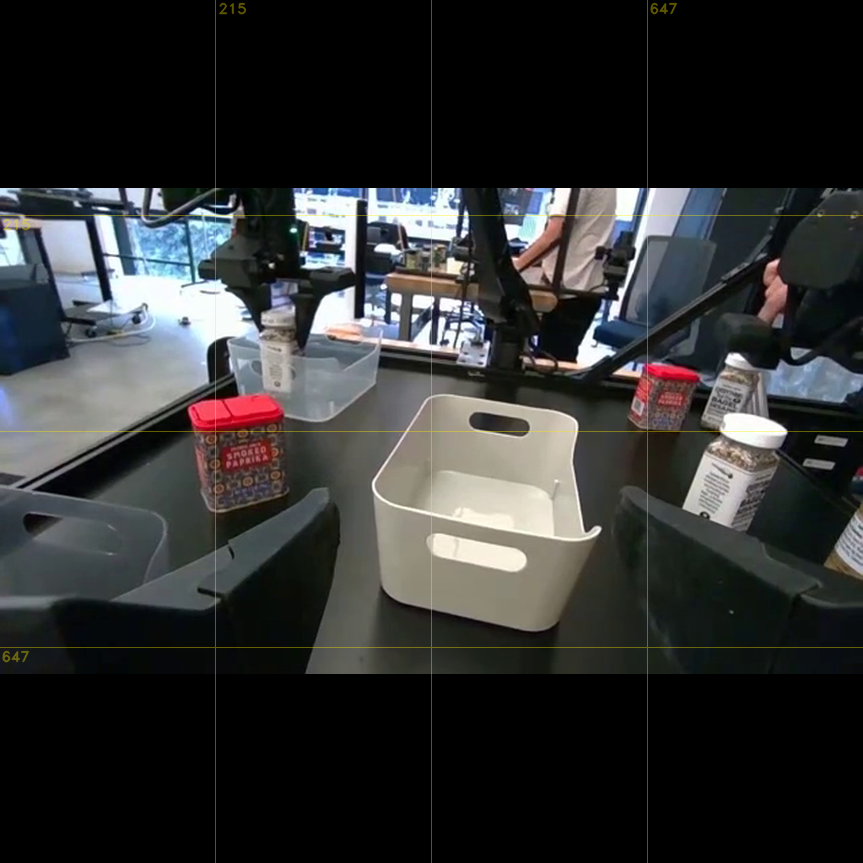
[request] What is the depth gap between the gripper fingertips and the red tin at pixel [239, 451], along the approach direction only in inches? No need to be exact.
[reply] Around 10 inches.
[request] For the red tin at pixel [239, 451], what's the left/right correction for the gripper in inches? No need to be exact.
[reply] Left by 7 inches.
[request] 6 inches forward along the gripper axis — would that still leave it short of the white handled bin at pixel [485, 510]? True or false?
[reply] True.
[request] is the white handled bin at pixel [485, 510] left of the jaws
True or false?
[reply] False.
